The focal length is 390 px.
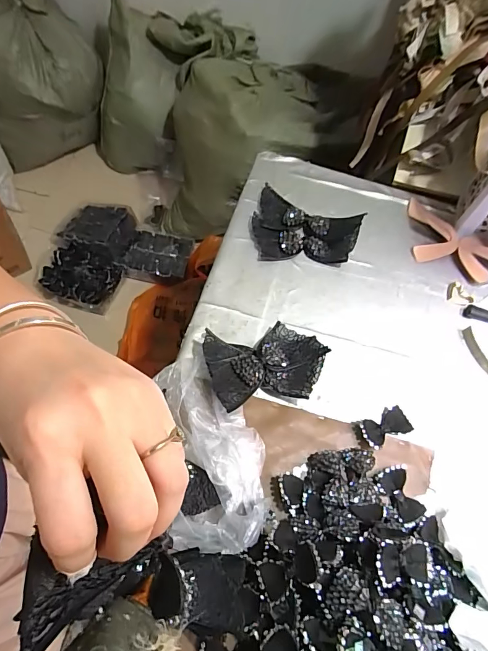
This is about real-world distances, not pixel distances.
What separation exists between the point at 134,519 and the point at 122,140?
177.3 centimetres

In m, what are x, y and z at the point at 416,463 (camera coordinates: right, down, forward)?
(0.278, 0.232, 0.643)

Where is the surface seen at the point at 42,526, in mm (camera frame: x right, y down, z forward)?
(-76, 76, 130)

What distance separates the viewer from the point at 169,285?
1478 mm

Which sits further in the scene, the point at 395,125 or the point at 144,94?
the point at 144,94

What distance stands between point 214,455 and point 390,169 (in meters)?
0.768

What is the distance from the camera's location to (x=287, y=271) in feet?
2.591

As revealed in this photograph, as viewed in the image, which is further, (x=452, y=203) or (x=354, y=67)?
(x=354, y=67)

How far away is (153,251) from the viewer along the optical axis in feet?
5.021

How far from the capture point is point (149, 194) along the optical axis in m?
1.774

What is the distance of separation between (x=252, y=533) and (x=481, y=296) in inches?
24.50

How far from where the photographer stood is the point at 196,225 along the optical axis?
1.600m

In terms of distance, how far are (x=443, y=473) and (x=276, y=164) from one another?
2.231 feet

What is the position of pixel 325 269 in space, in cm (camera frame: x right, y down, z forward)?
(14.8, -9.5, 80.2)

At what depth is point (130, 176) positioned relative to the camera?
5.846ft

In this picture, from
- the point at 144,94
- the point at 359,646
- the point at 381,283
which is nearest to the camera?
the point at 359,646

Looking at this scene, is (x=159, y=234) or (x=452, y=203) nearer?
(x=452, y=203)

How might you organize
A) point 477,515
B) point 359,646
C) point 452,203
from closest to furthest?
point 359,646 → point 477,515 → point 452,203

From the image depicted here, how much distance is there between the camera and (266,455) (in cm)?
61.6

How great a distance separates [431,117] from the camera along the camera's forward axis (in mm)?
989

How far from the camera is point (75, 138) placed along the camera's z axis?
67.44 inches

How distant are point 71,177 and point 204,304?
1.362m

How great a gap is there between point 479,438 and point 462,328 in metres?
0.204
